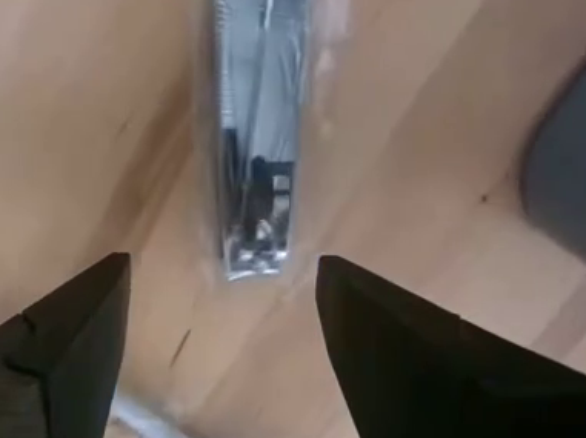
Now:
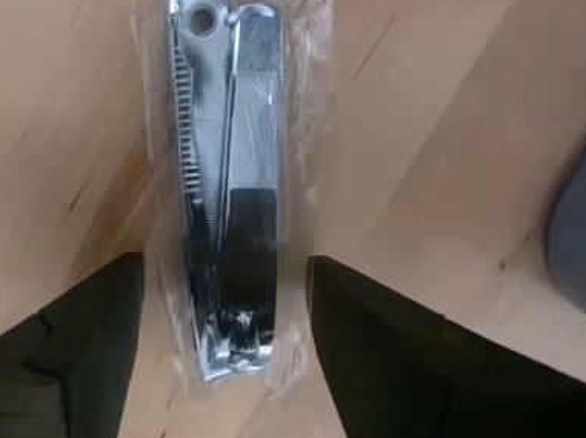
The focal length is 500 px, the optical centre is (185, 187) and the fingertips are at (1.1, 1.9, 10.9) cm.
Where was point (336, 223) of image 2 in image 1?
[344, 156]
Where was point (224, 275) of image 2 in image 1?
[248, 196]
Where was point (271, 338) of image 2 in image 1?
[286, 245]
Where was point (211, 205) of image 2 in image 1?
[240, 137]
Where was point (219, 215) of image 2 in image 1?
[246, 148]
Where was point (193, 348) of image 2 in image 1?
[219, 252]
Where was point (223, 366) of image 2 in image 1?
[245, 268]
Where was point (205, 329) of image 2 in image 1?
[231, 237]
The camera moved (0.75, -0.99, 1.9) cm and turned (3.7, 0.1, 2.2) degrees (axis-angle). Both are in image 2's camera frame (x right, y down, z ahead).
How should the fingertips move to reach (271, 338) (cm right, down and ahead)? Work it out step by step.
Match in image 1: (286, 245)
Lens distortion: small
With the camera's turn undone = (286, 245) rotated by (-3.7, -0.1, -2.2) degrees = (289, 274)
Disparity in y = 274 − 338 = -64 px
Pixels from centre = 274 − 187 = 87 px
Depth = (focal length × move down − pixels from centre × move ahead) ÷ disparity = (500 × (-0.99) − 87 × 1.9) ÷ (-64) = (-495 − 165.3) ÷ (-64) = -660.3 ÷ (-64) = 10.3 cm
Right of the camera = (x − centre x) × depth ÷ focal length = (271 − 185) × 10.3 ÷ 500 = 1.8 cm
Down from the camera = (y − centre y) × depth ÷ focal length = (338 − 187) × 10.3 ÷ 500 = 3.1 cm
Offset = (right, down, depth) − fingertips = (1.8, 3.1, 10.3) − (1.1, 1.9, 10.9) = (0.7, 1.2, -0.6) cm
Is that point where the fingertips would close? yes
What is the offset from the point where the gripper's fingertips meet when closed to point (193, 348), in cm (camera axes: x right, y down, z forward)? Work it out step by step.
Match in image 1: (219, 252)
Lens distortion: small
With the camera's turn undone = (219, 252) rotated by (-3.7, -0.1, -2.2) degrees = (222, 284)
Disparity in y = 284 − 348 = -64 px
Pixels from centre = 284 − 187 = 97 px
Depth = (focal length × move down − pixels from centre × move ahead) ÷ disparity = (500 × (-0.99) − 97 × 1.9) ÷ (-64) = (-495 − 184.3) ÷ (-64) = -679.3 ÷ (-64) = 10.6 cm
Right of the camera = (x − centre x) × depth ÷ focal length = (193 − 185) × 10.6 ÷ 500 = 0.2 cm
Down from the camera = (y − centre y) × depth ÷ focal length = (348 − 187) × 10.6 ÷ 500 = 3.4 cm
Offset = (right, down, depth) − fingertips = (0.2, 3.4, 10.6) − (1.1, 1.9, 10.9) = (-0.9, 1.5, -0.3) cm
Is that point where the fingertips would close? maybe
